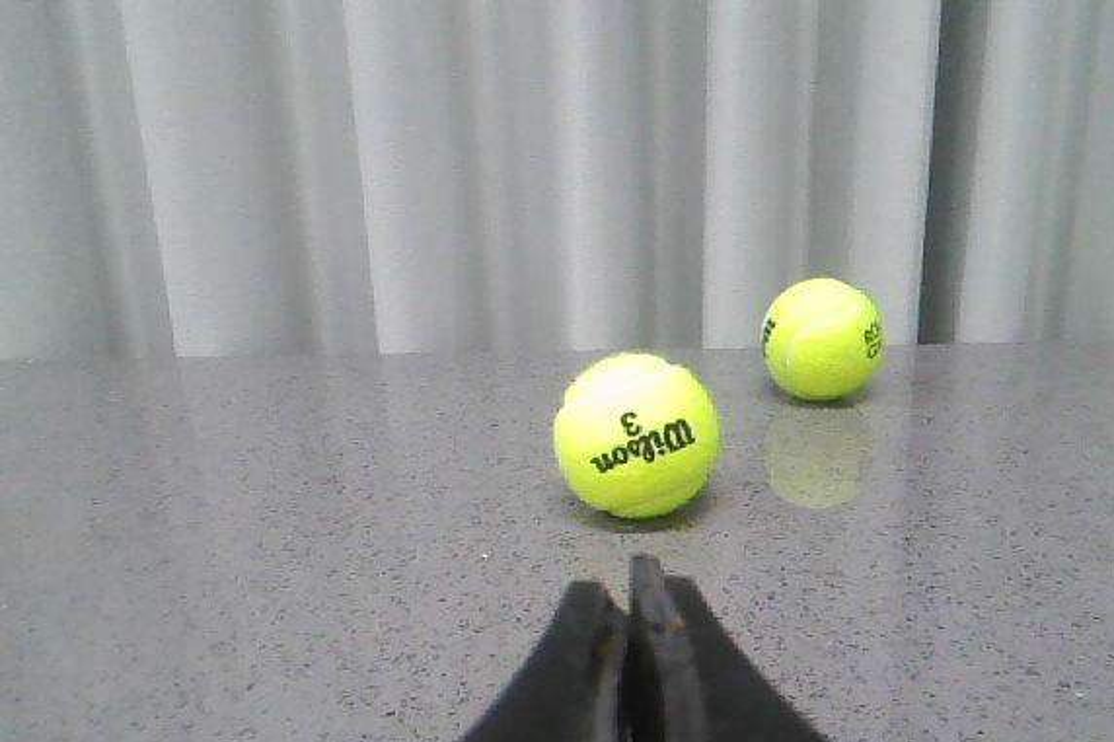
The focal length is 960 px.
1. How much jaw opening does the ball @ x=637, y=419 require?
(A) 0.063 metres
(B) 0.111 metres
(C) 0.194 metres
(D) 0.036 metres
(A)
